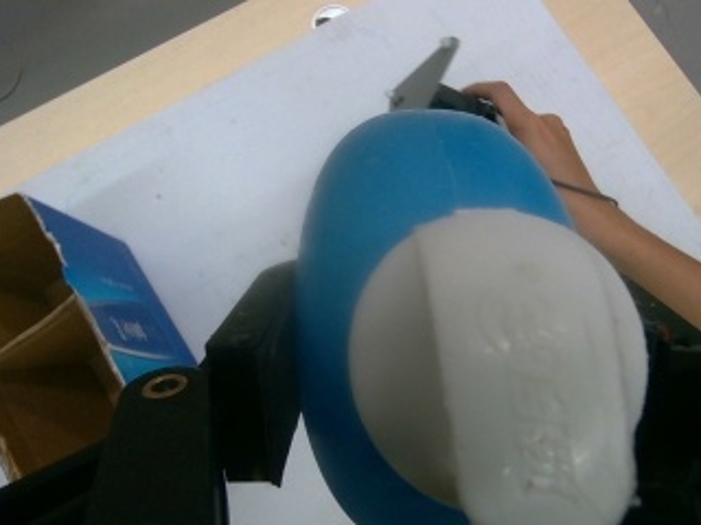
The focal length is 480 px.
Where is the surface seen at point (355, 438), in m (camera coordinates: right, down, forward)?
(0.001, 0.027, 0.074)

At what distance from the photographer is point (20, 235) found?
0.439 meters

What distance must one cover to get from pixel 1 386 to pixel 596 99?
66.2 cm

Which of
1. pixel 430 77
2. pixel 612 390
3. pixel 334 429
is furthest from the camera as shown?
pixel 430 77

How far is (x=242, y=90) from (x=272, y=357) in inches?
21.89

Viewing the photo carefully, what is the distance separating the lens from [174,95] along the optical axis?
0.585 metres

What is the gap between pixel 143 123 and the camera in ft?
1.880

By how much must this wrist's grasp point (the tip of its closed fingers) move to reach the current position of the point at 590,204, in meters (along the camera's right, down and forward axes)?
(0.160, -0.051, 0.228)

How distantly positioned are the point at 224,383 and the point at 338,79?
551mm

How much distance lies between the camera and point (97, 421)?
1.554 ft

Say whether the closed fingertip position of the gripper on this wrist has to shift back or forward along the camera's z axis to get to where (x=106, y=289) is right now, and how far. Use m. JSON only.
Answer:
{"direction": "forward", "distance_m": 0.314}

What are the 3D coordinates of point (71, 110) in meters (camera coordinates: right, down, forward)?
(-0.329, -0.180, 0.591)

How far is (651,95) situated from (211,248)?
1.832 feet

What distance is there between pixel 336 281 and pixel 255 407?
2.3 cm

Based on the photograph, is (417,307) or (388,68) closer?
(417,307)

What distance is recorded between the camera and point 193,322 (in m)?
0.529

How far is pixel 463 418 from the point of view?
5.2 cm

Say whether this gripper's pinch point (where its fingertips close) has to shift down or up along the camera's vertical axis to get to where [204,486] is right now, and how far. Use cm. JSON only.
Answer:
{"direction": "down", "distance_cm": 1.7}

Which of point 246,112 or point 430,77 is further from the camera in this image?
point 246,112

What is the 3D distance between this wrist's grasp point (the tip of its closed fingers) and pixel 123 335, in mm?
359

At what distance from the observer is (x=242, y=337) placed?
7.5cm

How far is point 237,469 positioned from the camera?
7.6 cm

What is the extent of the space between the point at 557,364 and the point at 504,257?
15 millimetres

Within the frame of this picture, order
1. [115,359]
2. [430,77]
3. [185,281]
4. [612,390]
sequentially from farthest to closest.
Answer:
[185,281] > [115,359] > [430,77] > [612,390]

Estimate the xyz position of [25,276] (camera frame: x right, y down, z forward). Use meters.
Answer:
(-0.323, 0.014, 0.503)

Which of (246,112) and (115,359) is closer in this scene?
(115,359)

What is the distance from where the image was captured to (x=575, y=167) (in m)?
0.349
